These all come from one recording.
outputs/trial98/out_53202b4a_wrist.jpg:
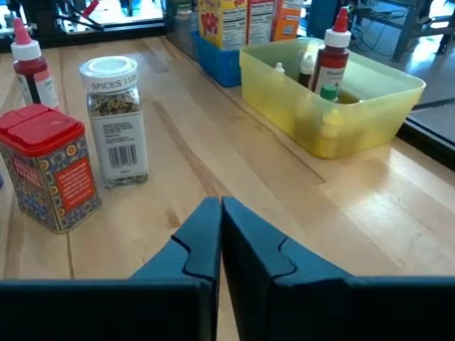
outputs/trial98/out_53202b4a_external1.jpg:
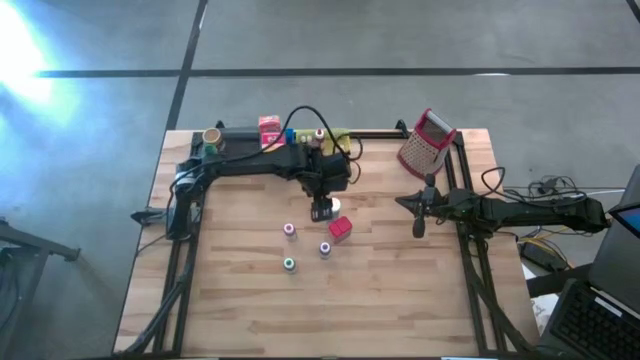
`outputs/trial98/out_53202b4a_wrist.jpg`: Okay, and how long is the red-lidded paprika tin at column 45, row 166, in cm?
It measures roughly 9.9 cm.
